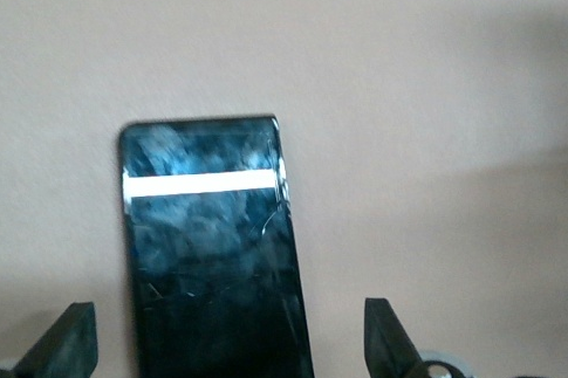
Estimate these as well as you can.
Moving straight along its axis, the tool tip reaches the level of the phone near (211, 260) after 2.8 cm.
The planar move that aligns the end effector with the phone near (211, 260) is 1.1 cm to the left and 0.8 cm up.
